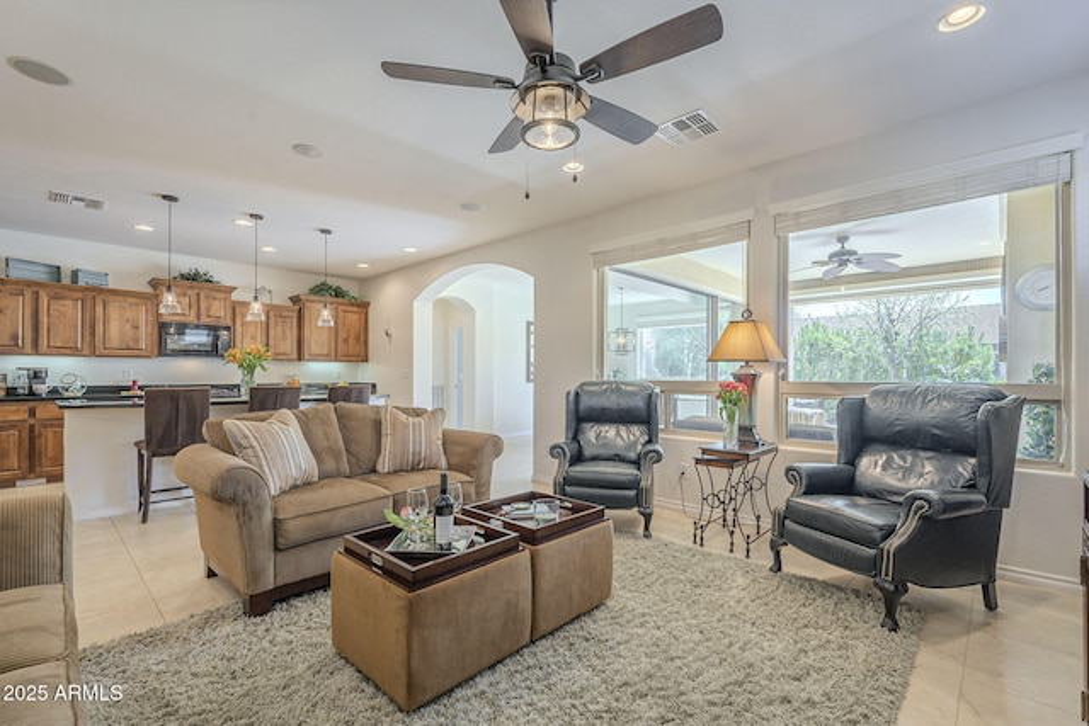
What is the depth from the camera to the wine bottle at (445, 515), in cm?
197.9
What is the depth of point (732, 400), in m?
3.529
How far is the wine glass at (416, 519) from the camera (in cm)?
208.6
